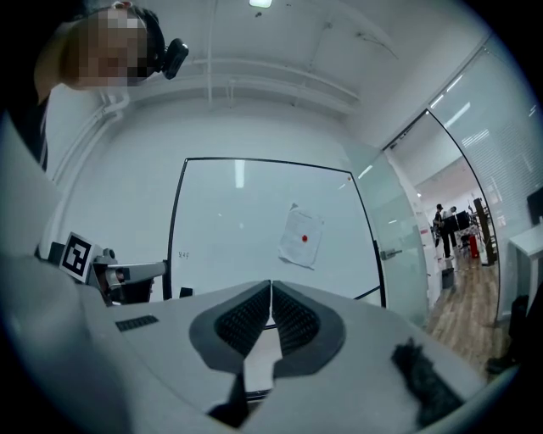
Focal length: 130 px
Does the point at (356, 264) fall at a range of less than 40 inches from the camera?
Yes
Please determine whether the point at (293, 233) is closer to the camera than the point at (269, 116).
Yes
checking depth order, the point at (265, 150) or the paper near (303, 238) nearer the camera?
paper near (303, 238)
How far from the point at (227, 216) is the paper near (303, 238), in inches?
15.2
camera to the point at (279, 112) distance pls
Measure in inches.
62.5
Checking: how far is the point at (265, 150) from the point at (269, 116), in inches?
29.5
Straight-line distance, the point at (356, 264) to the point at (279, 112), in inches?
83.0
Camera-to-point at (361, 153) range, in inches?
45.6
